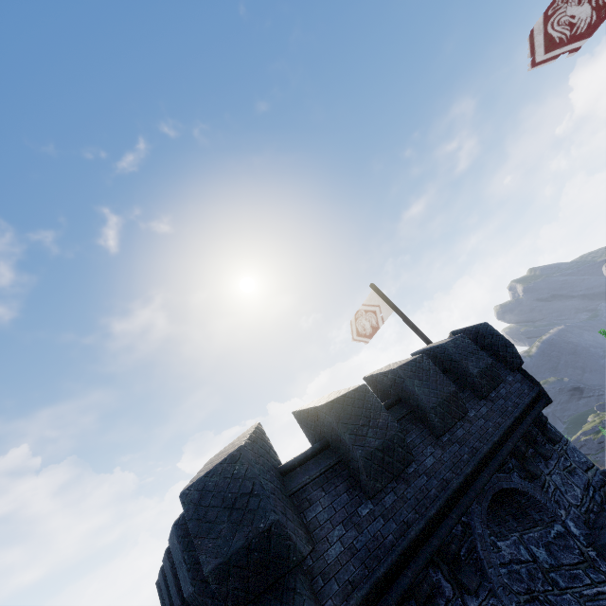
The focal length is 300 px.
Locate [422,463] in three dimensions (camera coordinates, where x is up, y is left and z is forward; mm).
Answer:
(-3484, -2600, 6578)

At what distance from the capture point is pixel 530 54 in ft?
25.8

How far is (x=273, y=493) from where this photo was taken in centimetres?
475

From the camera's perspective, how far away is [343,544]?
496cm

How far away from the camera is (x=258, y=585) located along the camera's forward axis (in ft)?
14.2

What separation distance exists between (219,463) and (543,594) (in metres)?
9.50

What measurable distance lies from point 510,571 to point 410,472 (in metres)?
8.00

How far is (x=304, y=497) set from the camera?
5270mm

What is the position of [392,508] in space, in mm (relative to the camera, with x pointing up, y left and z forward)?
(-3842, -1669, 5652)

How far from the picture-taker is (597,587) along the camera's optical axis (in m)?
6.94

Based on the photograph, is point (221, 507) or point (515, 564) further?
point (515, 564)

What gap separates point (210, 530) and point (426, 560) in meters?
3.76

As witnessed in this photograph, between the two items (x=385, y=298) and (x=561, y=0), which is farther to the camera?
(x=385, y=298)

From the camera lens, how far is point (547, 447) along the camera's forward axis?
9016 mm

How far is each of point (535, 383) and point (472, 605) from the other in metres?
7.38

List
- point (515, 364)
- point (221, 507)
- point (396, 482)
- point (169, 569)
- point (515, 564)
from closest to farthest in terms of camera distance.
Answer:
point (221, 507)
point (396, 482)
point (169, 569)
point (515, 564)
point (515, 364)

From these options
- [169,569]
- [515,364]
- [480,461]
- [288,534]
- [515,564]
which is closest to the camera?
[288,534]

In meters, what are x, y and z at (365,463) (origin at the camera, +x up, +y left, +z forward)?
(-2.97, -1.15, 5.61)

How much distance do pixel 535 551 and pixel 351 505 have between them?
6.32m

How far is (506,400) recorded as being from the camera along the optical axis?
9.16m

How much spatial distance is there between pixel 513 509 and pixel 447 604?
4054 millimetres

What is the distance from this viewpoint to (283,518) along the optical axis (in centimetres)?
452

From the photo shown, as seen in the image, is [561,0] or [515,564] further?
[515,564]
